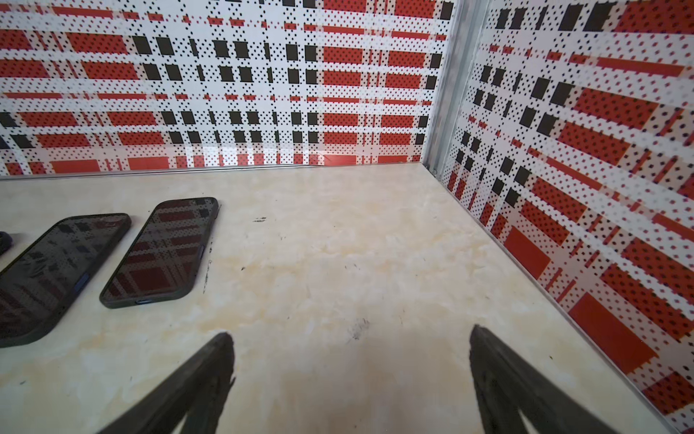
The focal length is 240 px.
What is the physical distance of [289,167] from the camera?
483mm

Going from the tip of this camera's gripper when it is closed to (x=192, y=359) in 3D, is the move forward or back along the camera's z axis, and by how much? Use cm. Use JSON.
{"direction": "back", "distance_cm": 1.8}

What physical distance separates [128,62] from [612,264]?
0.680 metres

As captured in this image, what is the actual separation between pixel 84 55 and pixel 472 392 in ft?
2.043

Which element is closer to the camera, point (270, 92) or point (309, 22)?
point (309, 22)

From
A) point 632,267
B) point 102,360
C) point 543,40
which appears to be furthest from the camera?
point 543,40

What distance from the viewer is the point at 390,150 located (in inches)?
20.36

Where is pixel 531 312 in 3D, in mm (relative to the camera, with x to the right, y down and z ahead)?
(177, 92, 238)

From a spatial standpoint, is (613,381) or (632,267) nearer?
(613,381)

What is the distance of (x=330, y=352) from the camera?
0.199 metres

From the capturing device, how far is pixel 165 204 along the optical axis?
320 millimetres

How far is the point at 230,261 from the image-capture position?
26.7 centimetres

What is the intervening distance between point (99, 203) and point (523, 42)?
616 mm

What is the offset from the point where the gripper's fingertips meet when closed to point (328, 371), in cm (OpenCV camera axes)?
(-1.7, 6.5, 9.4)

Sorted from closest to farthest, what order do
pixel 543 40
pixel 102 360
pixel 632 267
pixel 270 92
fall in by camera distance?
pixel 102 360 < pixel 632 267 < pixel 543 40 < pixel 270 92

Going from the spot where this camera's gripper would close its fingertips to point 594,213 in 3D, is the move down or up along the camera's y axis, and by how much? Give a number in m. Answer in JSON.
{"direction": "up", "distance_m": 0.049}

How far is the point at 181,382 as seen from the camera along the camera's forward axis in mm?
68

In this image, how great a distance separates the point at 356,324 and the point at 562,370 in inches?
6.73

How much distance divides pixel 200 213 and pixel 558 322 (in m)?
0.411

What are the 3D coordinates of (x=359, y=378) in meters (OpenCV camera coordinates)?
(0.007, 0.119, 0.186)

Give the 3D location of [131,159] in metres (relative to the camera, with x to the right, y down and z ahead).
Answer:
(-0.406, -0.091, 0.447)

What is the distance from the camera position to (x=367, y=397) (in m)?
0.177

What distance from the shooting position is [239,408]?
167 millimetres

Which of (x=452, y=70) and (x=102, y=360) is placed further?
(x=452, y=70)

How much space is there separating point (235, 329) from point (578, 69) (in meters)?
0.433

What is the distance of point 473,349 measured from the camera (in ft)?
0.304

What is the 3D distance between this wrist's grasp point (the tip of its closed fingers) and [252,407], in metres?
0.126
